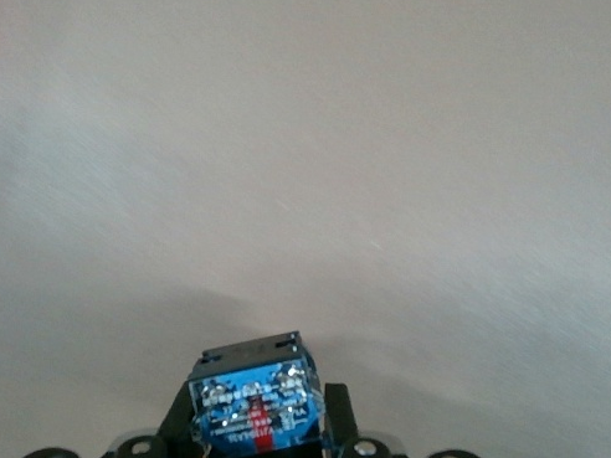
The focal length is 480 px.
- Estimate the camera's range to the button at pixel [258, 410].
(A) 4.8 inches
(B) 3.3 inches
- A
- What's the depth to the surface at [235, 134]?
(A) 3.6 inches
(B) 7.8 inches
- B
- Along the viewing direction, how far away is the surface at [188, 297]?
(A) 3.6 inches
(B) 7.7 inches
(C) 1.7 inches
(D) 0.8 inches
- B
